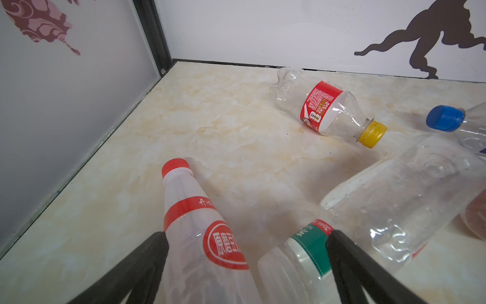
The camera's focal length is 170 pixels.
Does a push to the right in the image carry the red-capped bottle at pixel (195,236) toward or away from the green-banded bottle at pixel (305,252)?
[1] toward [2] away from
-> [1]
Starting at the red-capped bottle at pixel (195,236) and applying the offset to the green-banded bottle at pixel (305,252) twice, on which side of the green-banded bottle at pixel (305,252) do you land, left or right?
[1] left [2] right
-> [2]
